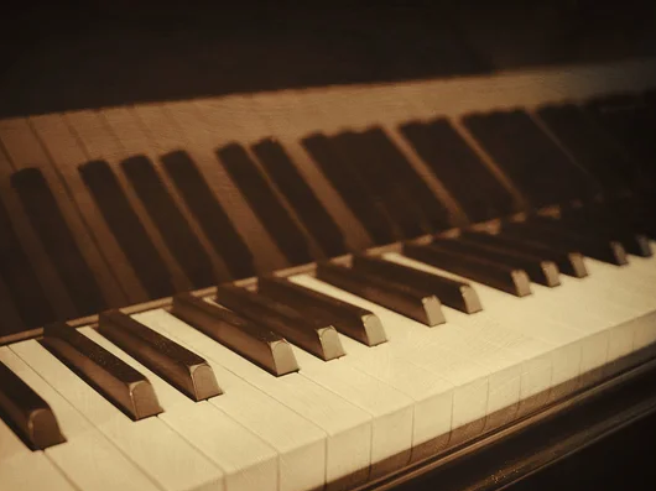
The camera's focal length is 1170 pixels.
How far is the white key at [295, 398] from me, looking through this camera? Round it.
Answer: approx. 52 cm
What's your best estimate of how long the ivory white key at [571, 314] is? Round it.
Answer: approx. 14 cm
